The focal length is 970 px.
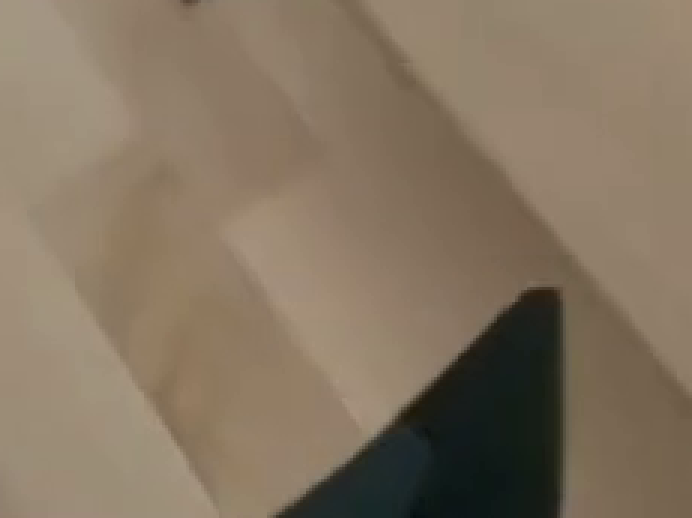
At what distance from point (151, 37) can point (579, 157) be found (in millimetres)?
234

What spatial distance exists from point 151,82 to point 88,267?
7.3cm

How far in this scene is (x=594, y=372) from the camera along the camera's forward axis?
0.32 meters

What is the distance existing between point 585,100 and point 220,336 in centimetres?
17.8

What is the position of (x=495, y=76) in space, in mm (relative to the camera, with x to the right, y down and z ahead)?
(31, -38, 199)

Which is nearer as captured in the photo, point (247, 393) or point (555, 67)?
point (555, 67)

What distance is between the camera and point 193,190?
0.36 meters

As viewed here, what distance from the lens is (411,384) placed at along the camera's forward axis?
1.072ft

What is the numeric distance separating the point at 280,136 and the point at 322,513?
1.007 ft

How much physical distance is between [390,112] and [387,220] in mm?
43

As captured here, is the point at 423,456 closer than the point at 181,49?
Yes

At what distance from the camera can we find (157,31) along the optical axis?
38.3cm

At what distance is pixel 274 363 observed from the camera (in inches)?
13.15

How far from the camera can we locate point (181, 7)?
38.6 centimetres

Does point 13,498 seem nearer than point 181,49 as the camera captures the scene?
Yes

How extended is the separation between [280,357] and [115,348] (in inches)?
2.08

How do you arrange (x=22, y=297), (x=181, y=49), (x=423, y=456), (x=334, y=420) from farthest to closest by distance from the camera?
(x=181, y=49) → (x=22, y=297) → (x=334, y=420) → (x=423, y=456)

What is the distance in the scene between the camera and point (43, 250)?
35.6cm

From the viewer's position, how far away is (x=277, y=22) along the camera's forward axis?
1.248 ft

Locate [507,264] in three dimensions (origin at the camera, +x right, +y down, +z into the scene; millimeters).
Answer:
(57, 2, 337)

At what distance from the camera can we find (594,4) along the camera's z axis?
0.666 ft

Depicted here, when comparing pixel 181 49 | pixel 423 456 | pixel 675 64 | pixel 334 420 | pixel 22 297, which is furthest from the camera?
pixel 181 49

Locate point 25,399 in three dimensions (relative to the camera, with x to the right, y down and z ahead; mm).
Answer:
(-98, 43, 338)
